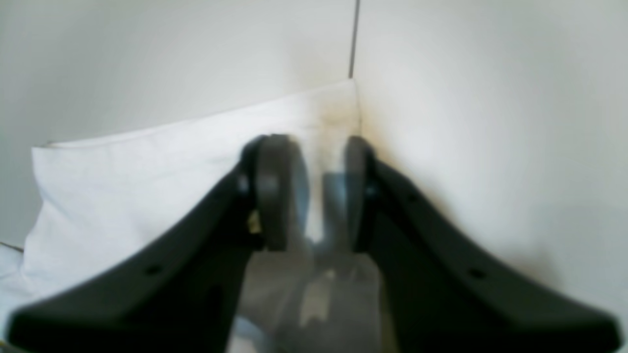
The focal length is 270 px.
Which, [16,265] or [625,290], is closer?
[625,290]

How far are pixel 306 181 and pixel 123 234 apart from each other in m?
0.11

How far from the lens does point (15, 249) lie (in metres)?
0.16

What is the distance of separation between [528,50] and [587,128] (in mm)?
39

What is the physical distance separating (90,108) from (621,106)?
24.6 cm

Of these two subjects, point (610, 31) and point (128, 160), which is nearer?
point (610, 31)

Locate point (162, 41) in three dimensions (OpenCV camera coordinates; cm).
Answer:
(-7.7, -6.8, 13.4)

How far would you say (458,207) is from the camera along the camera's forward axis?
0.12 meters

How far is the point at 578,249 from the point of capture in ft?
0.36

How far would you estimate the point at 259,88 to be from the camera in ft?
0.42

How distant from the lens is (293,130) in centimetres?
12.9

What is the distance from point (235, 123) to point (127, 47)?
0.07 meters

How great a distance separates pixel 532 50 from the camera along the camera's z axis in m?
0.11

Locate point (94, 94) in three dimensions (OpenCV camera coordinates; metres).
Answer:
(-0.117, -0.044, 0.142)

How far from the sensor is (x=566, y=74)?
10.7 centimetres

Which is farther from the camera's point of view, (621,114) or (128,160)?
(128,160)

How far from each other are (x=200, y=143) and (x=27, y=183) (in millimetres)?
111

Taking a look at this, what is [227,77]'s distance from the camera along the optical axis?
13.0 centimetres

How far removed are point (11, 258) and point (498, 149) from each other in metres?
0.27

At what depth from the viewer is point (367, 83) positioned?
0.393 feet

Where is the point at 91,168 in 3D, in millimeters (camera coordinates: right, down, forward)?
(-124, -4, 148)
